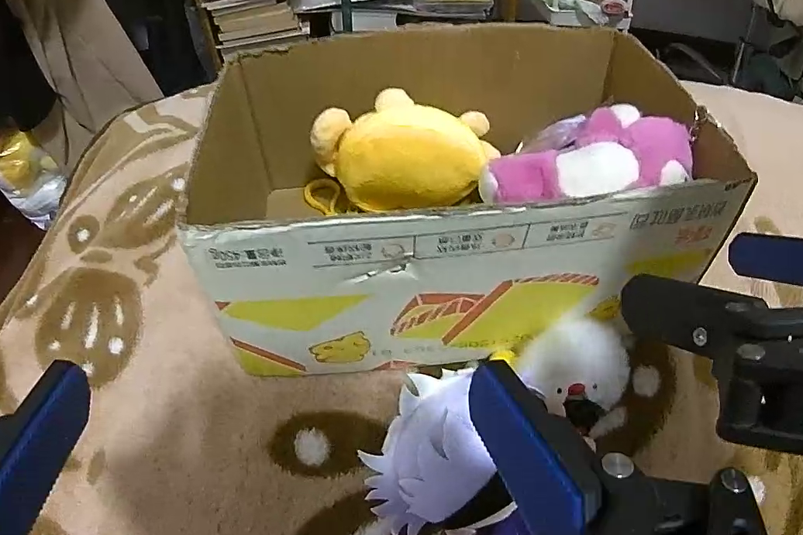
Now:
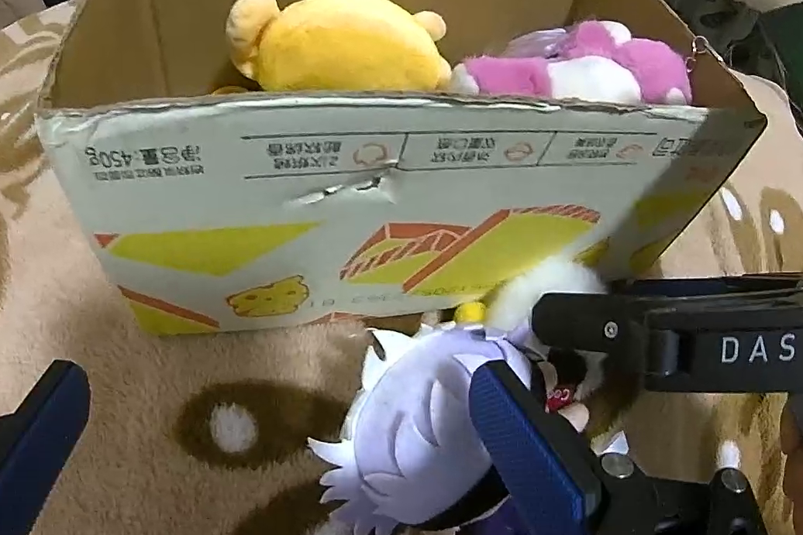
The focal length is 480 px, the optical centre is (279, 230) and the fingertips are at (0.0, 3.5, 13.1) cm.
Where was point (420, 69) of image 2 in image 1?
[466, 162]
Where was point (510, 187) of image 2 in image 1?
[506, 265]
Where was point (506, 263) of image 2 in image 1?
[524, 320]
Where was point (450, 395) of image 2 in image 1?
[461, 421]
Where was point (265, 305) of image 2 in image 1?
[339, 354]
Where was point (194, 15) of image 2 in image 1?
[287, 124]
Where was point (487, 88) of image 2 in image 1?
[504, 184]
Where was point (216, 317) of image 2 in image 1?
[303, 362]
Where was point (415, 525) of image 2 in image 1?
[437, 523]
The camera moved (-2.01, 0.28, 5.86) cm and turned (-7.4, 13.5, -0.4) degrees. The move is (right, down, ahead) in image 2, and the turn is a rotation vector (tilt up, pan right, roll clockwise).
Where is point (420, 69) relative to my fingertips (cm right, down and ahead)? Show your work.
Same point in image 1: (466, 162)
Lens distortion: small
Without the rotation = (466, 162) rotated by (7.4, -13.5, 0.4) degrees = (348, 104)
Shift in x = 348 - 420 = -72 px
Pixels from centre = 348 - 279 = 69 px
Depth = (focal length × move right - pixels from centre × move ahead) / shift = (480 × (-2.01) - 69 × 5.86) / (-72) = (-964.8 - 404.34) / (-72) = -1369.14 / (-72) = 19.0 cm
Right of the camera ≈ 6.0 cm
Down from the camera ≈ -6.9 cm
From the fingertips = (right, down, depth) - fingertips = (6.0, -6.9, 19.0) - (0.0, 3.5, 13.1) = (6.0, -10.4, 5.9) cm
If I closed now, would that point be between the fingertips? no
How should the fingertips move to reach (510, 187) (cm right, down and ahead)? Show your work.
Same point in image 1: (506, 265)
Lens distortion: large, but it has little effect on this depth
Without the rotation = (506, 265) rotated by (7.4, -13.5, 0.4) degrees = (379, 203)
Shift in x = 379 - 510 = -131 px
Pixels from centre = 379 - 279 = 100 px
Depth = (focal length × move right - pixels from centre × move ahead) / shift = (480 × (-2.01) - 100 × 5.86) / (-131) = (-964.8 - 586) / (-131) = -1550.8 / (-131) = 11.8 cm
Right of the camera ≈ 6.2 cm
Down from the camera ≈ -1.1 cm
From the fingertips = (right, down, depth) - fingertips = (6.2, -1.1, 11.8) - (0.0, 3.5, 13.1) = (6.2, -4.6, -1.3) cm
If I closed now, would that point be between the fingertips? no
